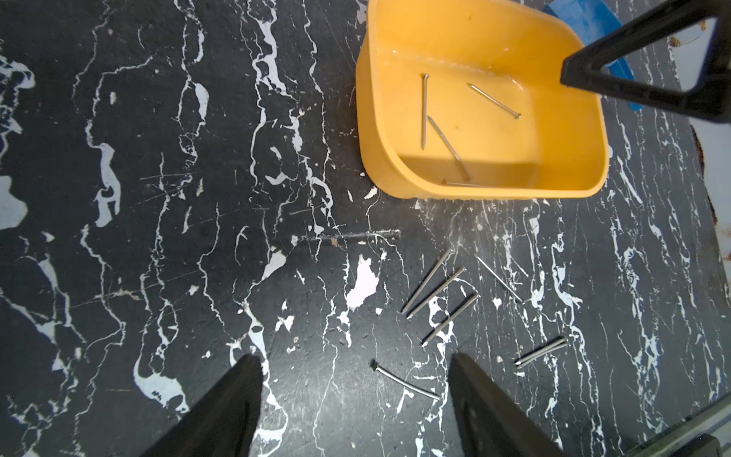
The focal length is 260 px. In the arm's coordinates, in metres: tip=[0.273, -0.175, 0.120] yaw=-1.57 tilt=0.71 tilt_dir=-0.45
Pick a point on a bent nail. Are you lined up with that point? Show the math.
Bent nail: at (404, 383)
Going straight down, the gripper lands at: (309, 317)
Offset right in the picture ≈ 0.079 m
Offset up in the picture ≈ -0.054 m
Picture right, in the arm's axes = (cos(yaw), sin(yaw)) = (cos(-1.57), sin(-1.57)) = (0.001, -1.000)
Picture up, in the arm's axes = (-sin(yaw), cos(yaw)) = (1.000, 0.001)
Move = offset right × picture right + offset up × picture up = 0.079 × (0.001, -1.000) + (-0.054) × (1.000, 0.001) = (-0.054, -0.079) m
Goal = tip + move = (0.273, -0.175) + (-0.054, -0.079) = (0.219, -0.254) m
Length of the move = √((-0.054)² + (-0.079)²) = 0.096 m
Lined up (within 0.02 m)? 0.096 ≥ 0.02, so no
